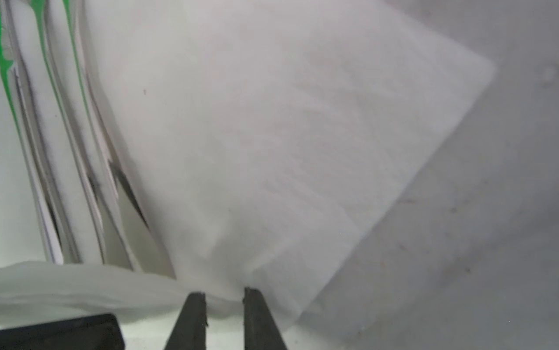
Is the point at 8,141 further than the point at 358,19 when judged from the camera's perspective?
Yes

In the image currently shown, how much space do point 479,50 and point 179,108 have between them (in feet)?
0.260

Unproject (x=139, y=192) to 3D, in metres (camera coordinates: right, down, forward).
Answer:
(-0.053, 0.006, 0.104)

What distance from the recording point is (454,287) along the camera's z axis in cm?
9.0

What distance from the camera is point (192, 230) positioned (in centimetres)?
10.3

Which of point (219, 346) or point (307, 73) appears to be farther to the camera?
point (219, 346)

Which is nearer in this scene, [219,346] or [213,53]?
[213,53]

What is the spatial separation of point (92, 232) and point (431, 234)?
12.1 cm

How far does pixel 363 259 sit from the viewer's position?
93mm

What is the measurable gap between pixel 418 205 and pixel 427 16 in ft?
0.143

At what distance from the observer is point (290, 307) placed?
0.337 ft

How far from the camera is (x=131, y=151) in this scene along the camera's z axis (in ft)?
0.328

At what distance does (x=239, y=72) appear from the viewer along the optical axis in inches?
3.33

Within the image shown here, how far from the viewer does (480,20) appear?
0.072 meters

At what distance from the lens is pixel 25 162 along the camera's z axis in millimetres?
114

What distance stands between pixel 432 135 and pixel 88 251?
0.434 feet

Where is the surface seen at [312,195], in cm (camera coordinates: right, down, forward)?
(0.9, 0.5, 9.1)

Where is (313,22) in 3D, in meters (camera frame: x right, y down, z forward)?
(0.009, -0.038, 0.077)

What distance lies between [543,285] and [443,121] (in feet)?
0.138

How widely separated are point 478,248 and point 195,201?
0.078 meters

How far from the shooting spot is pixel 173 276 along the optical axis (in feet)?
0.362
